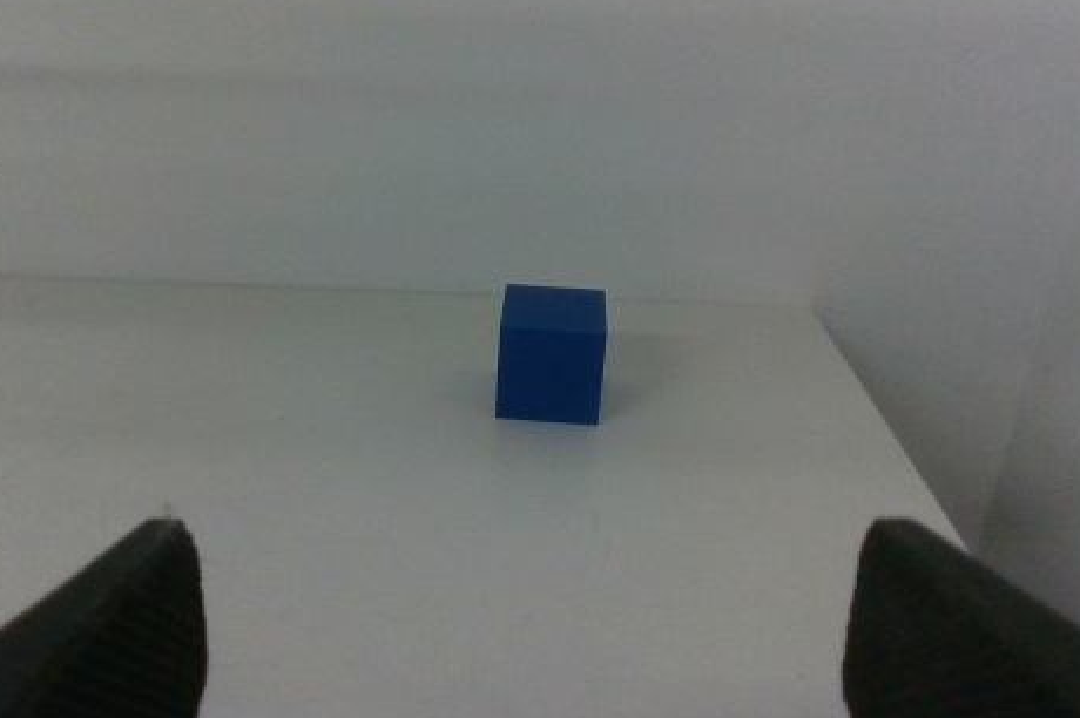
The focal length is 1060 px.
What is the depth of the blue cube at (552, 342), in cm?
54.2
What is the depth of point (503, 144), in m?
0.62
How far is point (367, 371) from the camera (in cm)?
56.1
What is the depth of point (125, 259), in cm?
65.1
